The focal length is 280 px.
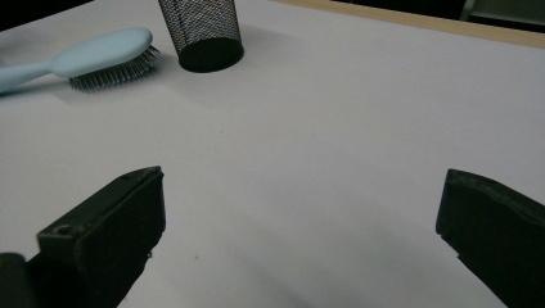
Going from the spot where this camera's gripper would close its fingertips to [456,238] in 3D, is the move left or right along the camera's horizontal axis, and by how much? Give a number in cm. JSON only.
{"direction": "right", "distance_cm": 4.4}

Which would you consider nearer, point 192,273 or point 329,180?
point 192,273

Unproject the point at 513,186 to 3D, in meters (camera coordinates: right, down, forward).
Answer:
(0.160, 0.022, 0.183)

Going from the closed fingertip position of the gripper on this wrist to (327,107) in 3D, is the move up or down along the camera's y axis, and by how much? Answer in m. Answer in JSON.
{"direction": "up", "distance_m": 0.051}

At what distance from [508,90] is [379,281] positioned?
0.736 ft

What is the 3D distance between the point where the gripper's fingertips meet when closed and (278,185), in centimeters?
9.5

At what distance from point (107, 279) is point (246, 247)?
0.118 meters

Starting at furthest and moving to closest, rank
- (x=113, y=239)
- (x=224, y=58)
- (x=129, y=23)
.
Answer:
(x=129, y=23) > (x=224, y=58) > (x=113, y=239)

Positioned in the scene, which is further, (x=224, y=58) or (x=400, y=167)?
(x=224, y=58)

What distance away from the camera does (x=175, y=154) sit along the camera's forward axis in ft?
0.789

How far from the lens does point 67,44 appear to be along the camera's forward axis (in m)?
0.438

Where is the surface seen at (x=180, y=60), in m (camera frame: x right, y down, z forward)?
(-0.111, -0.113, 0.337)

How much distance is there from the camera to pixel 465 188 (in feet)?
0.245

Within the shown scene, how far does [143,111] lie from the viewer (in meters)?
0.291

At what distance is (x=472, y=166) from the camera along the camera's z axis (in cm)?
19.8

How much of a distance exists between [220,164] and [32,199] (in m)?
0.153

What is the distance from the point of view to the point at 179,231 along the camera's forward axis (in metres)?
0.189

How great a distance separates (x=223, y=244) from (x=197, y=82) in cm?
20.3

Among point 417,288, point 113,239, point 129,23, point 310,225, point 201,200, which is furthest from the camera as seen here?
point 129,23

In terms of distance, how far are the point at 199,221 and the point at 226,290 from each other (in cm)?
5.2

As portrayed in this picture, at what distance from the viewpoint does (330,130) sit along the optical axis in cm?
24.1

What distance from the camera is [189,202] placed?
20.4 cm

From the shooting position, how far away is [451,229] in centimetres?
8.1

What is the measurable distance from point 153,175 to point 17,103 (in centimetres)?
36.8

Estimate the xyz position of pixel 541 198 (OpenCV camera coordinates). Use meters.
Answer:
(0.170, 0.028, 0.176)

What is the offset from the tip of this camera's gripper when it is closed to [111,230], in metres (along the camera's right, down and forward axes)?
(-0.046, 0.011, -0.048)

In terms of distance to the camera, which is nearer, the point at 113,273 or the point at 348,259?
the point at 113,273
